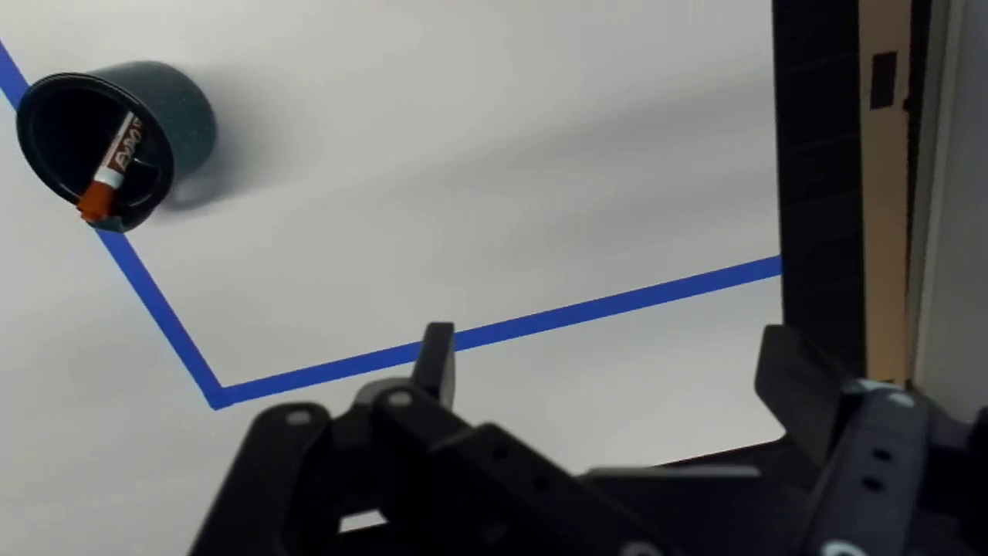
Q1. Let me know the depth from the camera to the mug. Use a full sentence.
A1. Measured from the camera, the mug is 0.425 m away.

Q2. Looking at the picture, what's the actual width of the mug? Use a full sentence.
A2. The true width of the mug is 0.129 m.

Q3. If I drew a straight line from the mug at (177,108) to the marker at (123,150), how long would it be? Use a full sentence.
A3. The direct distance between the mug and the marker works out to 0.050 m.

